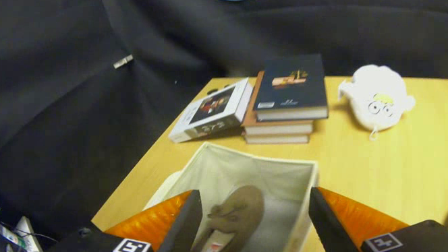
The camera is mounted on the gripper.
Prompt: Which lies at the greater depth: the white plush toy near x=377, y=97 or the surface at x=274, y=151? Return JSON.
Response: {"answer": "surface at x=274, y=151"}

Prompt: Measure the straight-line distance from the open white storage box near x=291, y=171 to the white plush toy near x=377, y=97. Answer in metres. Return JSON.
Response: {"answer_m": 0.306}

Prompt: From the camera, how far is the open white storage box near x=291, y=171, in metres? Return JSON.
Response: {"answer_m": 0.290}

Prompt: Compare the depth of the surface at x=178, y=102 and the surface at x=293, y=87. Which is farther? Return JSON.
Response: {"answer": "surface at x=178, y=102"}

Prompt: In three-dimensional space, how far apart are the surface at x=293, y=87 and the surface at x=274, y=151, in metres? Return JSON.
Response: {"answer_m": 0.185}

